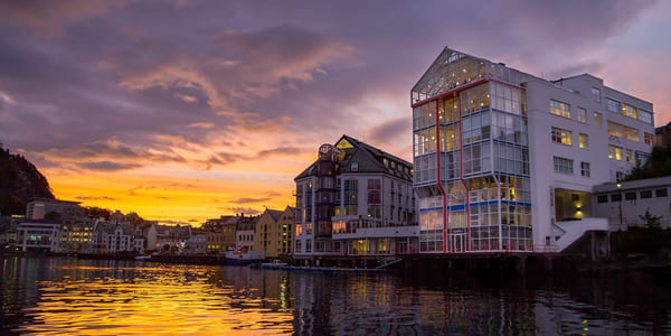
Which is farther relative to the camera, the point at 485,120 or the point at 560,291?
the point at 485,120

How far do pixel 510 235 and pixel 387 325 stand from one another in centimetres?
4435

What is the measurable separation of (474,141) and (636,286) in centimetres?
2537

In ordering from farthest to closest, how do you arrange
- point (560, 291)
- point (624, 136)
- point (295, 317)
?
1. point (624, 136)
2. point (560, 291)
3. point (295, 317)

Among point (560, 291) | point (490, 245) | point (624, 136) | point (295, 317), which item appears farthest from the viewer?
point (624, 136)

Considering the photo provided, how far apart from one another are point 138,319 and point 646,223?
60.8m

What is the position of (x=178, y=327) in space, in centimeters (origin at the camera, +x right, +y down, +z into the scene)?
(-631, 640, 2009)

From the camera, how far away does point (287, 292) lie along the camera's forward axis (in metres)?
38.2

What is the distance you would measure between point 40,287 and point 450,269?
43.8 metres

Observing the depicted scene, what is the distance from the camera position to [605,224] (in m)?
62.1

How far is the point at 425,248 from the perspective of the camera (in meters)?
69.7

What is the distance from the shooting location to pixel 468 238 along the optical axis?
2525 inches

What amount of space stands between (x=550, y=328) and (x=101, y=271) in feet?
242

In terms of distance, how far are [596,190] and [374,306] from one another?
5324 cm

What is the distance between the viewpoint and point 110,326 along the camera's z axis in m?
20.0

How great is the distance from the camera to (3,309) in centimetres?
2448

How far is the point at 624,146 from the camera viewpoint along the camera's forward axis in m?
76.9

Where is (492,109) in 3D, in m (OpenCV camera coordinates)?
(19.77, -7.39, 62.94)

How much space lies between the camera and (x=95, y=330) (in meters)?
18.8

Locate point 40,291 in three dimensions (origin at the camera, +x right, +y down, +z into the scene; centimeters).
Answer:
(-2126, 892, 3609)

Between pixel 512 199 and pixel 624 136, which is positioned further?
pixel 624 136

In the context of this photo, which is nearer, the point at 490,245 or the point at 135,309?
the point at 135,309

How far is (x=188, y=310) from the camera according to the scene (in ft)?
84.8
